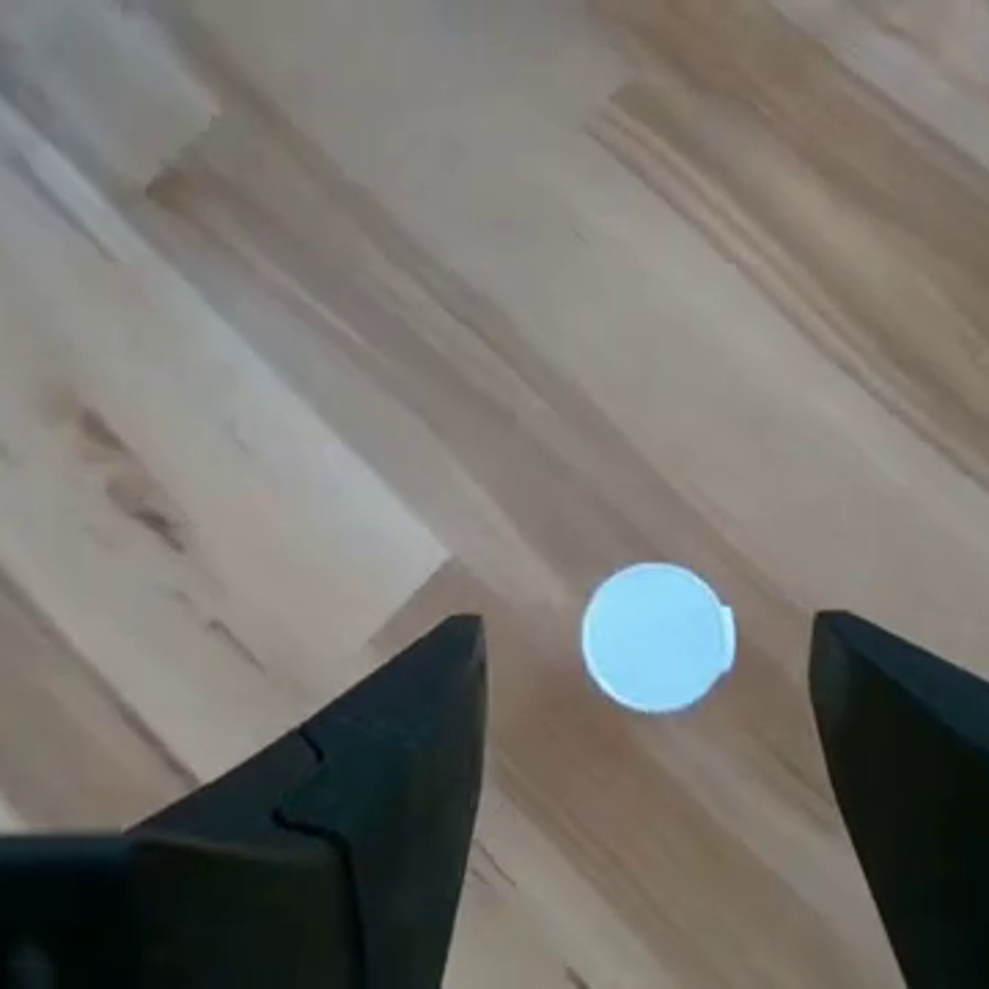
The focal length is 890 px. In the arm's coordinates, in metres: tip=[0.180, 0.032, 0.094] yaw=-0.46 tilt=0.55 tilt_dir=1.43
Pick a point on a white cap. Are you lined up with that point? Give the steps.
White cap: at (655, 630)
Where the gripper would land: (690, 644)
Error right in the image ≈ -0.006 m
Error up in the image ≈ 0.001 m
Image right, in the arm's axes = (cos(yaw), sin(yaw)) = (cos(-0.46), sin(-0.46)) = (0.896, -0.444)
Image up, in the arm's axes = (-sin(yaw), cos(yaw)) = (0.444, 0.896)
Move = error right × image right + error up × image up = -0.006 × (0.896, -0.444) + 0.001 × (0.444, 0.896) = (-0.005, 0.004) m
Goal = tip + move = (0.180, 0.032) + (-0.005, 0.004) = (0.175, 0.036) m
Length of the move = √((-0.005)² + 0.004²) = 0.006 m
Lined up (within 0.02 m)? 0.006 < 0.02, so yes
